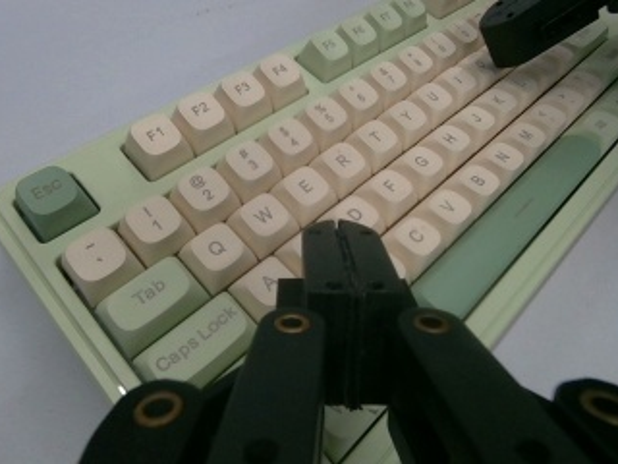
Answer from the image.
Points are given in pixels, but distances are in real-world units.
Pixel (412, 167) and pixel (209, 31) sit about 14.9 cm from each other.
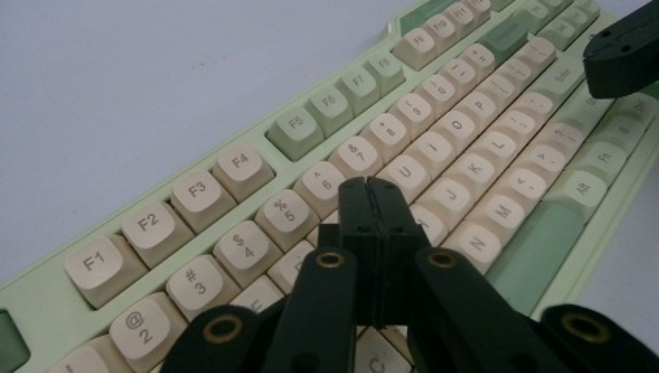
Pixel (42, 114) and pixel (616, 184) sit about 30.1 cm from each other.
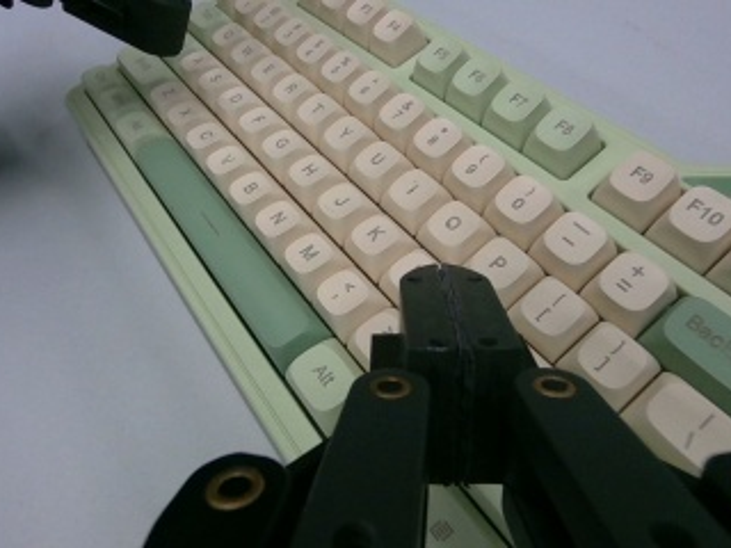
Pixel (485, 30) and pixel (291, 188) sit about 14.4 cm from each other.
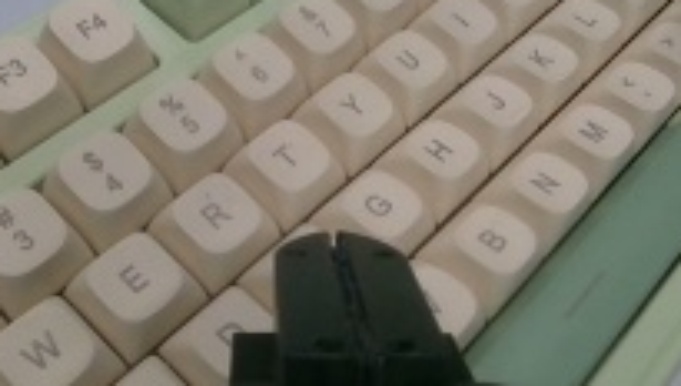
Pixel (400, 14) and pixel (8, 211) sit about 9.9 cm from each other.
